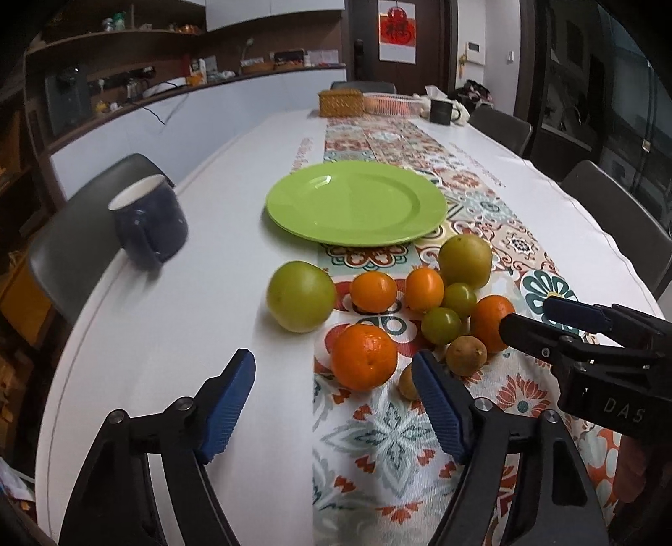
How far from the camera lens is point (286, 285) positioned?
0.528 ft

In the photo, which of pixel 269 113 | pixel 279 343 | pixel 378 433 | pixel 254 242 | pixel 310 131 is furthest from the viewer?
pixel 269 113

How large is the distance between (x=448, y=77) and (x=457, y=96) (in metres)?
0.200

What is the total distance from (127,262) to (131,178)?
9.02 inches

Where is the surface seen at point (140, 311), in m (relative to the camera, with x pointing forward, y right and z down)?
(0.204, -0.192, 0.025)

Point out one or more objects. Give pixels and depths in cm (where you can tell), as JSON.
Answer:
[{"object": "green apple", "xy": [301, 296], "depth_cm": 16.0}, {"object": "large orange", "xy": [364, 356], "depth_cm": 13.6}, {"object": "empty green plate", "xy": [357, 201], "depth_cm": 30.7}, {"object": "small brown fruit", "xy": [406, 381]}]

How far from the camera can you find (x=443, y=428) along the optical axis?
0.248ft

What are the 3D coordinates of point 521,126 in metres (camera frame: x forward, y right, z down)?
(0.561, 0.625, -0.529)

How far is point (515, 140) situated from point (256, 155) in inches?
31.45

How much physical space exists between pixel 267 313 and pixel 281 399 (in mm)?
72

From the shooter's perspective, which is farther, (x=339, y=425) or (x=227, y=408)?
(x=339, y=425)

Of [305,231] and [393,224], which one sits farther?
[393,224]

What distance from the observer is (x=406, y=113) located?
78.2cm

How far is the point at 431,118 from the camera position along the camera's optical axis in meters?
0.762

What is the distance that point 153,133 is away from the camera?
31.00 inches

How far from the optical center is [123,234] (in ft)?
0.654

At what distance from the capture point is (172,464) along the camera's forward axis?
0.047 metres

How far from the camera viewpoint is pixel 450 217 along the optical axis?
0.291m
